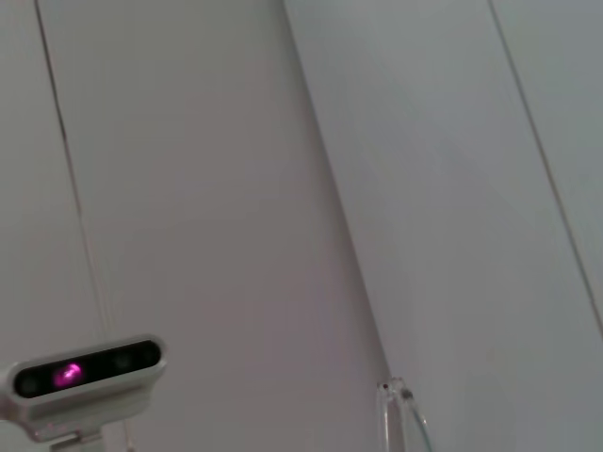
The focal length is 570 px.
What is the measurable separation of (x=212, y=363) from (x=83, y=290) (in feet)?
0.583

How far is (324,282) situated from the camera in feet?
2.559

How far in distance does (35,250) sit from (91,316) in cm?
10.0

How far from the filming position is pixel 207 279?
728 mm

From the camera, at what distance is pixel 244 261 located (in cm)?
74.7

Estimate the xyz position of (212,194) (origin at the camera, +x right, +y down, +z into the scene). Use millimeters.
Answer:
(-125, -43, 747)

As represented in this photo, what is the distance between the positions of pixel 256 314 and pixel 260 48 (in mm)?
367

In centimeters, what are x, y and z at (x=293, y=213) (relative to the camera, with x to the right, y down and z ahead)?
(-2.0, -1.9, 78.1)

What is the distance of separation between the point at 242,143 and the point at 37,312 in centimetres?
32.4

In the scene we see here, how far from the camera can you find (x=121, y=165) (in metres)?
0.712

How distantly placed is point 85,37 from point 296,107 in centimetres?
28.2

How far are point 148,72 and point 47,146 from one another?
0.508 feet

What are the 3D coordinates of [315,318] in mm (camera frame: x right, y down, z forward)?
(10, 123, 767)

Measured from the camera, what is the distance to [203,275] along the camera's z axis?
72.7 cm

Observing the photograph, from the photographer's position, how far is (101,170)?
70.4 cm

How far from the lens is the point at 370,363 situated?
78.1 cm

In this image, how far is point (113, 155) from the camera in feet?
2.329

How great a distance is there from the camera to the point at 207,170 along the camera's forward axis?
29.46 inches
